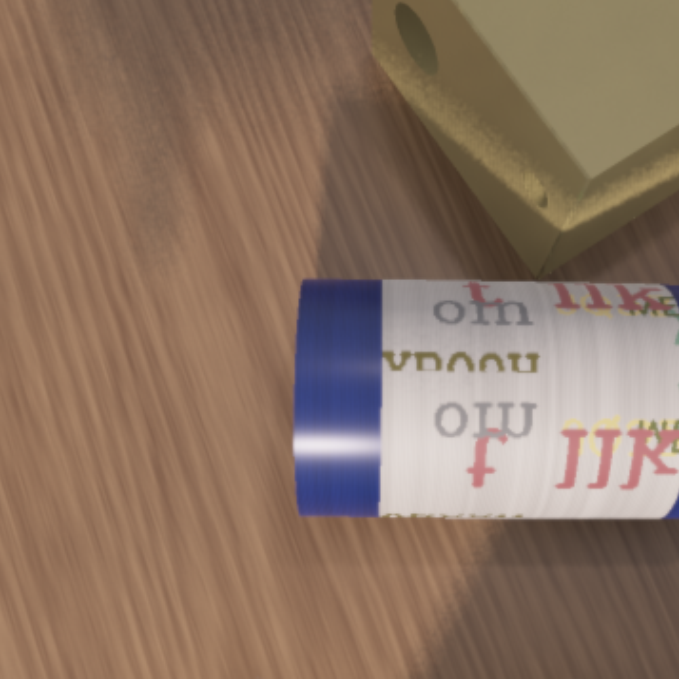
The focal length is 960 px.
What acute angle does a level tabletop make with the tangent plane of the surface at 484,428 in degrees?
25°

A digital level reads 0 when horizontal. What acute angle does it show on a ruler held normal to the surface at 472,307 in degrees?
56°

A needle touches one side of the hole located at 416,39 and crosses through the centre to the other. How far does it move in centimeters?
1.6 centimetres

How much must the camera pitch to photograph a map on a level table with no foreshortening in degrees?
16°

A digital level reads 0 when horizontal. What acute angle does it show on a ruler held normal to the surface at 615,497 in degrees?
27°

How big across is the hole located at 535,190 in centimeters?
0.8 centimetres

